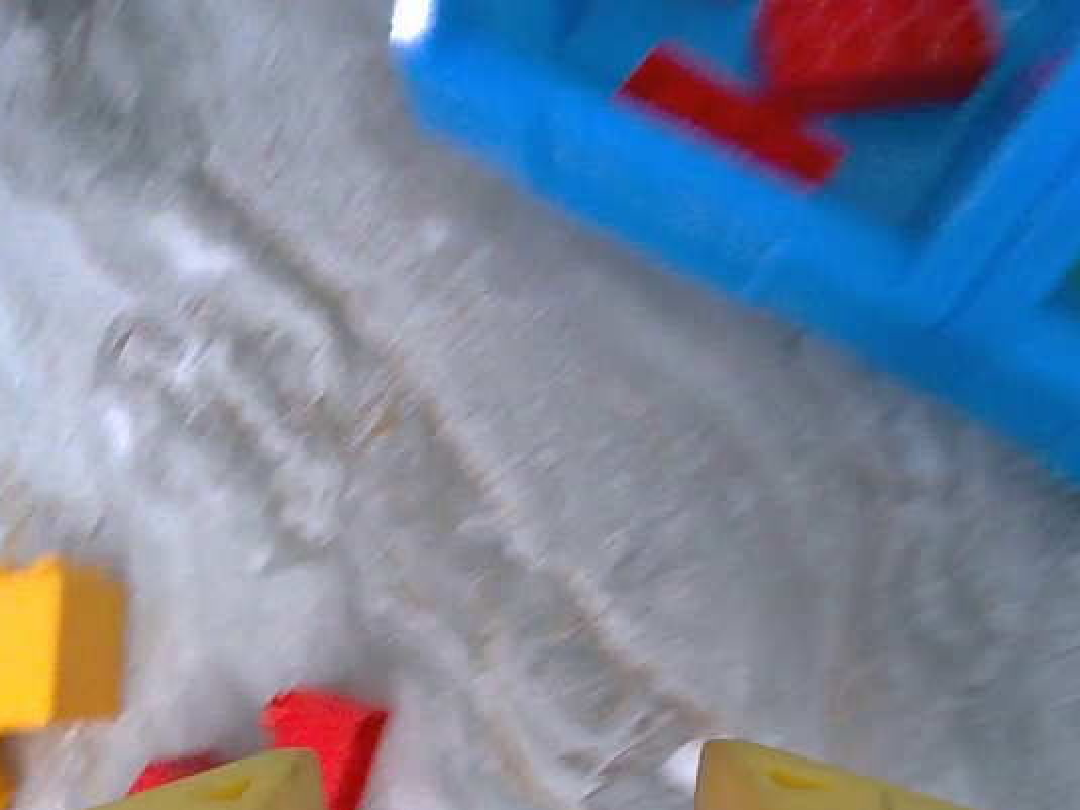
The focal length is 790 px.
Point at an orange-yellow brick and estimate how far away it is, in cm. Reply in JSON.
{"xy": [31, 635], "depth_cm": 19.8}
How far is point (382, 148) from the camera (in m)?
0.26
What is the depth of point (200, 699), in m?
0.22
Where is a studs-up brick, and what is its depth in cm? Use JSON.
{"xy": [834, 55], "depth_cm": 22.8}
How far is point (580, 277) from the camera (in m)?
0.24
